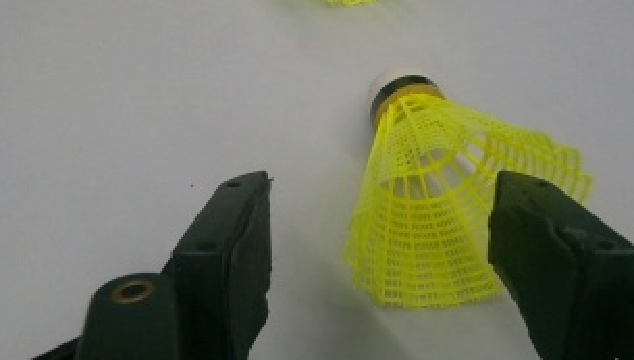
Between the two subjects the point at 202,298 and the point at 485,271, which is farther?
the point at 485,271

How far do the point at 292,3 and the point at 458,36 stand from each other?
8.0cm

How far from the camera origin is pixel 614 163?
0.584 feet

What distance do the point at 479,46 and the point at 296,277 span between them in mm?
143

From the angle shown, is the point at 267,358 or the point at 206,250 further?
the point at 267,358

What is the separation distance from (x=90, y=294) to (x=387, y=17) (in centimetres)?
16.7

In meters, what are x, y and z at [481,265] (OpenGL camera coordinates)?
(0.049, -0.025, -0.132)

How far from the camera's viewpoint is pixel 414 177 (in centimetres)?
15.2

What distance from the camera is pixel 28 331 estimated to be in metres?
0.121

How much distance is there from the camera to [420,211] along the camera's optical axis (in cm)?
14.1

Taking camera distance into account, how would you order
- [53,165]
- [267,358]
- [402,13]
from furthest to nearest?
[402,13] → [53,165] → [267,358]

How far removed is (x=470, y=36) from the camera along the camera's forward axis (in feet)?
0.696

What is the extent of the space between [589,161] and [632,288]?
0.130 metres

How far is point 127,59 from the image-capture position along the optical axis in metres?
0.177

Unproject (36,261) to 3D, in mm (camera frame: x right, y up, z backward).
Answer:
(-78, -23, -131)

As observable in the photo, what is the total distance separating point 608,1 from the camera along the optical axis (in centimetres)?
24.9

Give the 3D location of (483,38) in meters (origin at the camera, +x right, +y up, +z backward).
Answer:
(0.081, 0.068, -0.213)

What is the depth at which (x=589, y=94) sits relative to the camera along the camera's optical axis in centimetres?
20.0

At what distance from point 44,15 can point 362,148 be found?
138mm

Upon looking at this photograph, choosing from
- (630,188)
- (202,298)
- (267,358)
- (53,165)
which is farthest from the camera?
(630,188)

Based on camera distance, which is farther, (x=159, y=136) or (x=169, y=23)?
(x=169, y=23)

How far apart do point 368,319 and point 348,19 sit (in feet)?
0.449

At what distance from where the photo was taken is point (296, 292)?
134 mm
